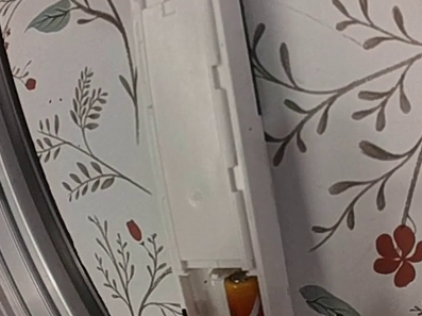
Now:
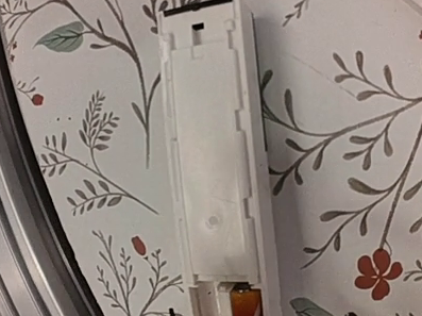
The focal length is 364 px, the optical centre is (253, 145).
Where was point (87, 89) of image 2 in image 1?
[76, 67]
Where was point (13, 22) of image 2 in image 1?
[6, 10]
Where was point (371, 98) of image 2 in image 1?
[380, 45]
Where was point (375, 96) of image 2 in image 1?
[385, 43]
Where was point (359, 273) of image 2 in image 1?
[378, 256]
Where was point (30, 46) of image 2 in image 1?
[22, 30]
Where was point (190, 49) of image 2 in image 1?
[161, 5]
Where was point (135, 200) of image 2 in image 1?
[127, 180]
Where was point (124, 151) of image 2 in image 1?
[114, 128]
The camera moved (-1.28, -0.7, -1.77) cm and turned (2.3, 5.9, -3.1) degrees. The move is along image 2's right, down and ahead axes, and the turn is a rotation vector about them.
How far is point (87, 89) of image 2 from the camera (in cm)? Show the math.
In image 1: (76, 67)
Lens distortion: too large to triangulate
Estimated depth ≈ 14.8 cm
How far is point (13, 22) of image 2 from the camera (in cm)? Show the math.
In image 1: (6, 10)
Lens distortion: too large to triangulate
Estimated depth ≈ 16.2 cm
